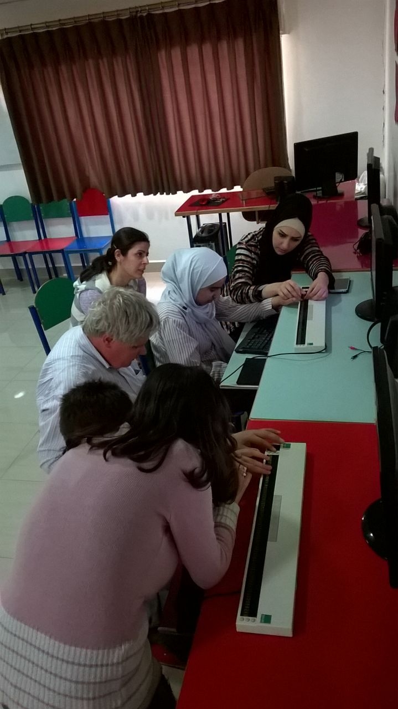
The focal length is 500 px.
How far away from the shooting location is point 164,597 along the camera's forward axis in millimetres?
1416

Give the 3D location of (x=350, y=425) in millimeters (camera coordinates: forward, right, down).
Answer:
(1399, 424, 199)

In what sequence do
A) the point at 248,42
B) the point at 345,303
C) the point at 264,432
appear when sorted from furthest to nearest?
the point at 248,42 > the point at 345,303 > the point at 264,432

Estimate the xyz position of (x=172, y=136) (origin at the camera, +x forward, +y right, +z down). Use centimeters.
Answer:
(438, -23, -190)

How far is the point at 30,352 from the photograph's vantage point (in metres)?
3.74

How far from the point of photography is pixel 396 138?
3.10 metres

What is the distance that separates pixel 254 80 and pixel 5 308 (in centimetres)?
294

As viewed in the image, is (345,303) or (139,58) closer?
(345,303)

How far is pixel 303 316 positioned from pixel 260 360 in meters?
0.29

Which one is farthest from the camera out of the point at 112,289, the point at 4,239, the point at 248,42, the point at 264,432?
the point at 4,239

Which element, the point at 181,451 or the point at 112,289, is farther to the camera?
the point at 112,289

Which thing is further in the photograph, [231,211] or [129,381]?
[231,211]

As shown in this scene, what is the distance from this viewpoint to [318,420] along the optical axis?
144 cm

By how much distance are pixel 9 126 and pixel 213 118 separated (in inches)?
77.6

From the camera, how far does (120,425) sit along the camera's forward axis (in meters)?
1.18

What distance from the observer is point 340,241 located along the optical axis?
2.93 meters

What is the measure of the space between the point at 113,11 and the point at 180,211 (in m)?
1.66

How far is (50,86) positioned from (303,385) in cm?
406

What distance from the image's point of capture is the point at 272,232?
7.89ft

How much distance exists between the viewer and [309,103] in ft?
13.6

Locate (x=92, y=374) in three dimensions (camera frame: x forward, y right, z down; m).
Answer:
(1.61, -0.34, 0.06)

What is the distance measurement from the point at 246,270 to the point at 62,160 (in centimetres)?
305

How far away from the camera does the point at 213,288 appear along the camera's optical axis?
2.09 m
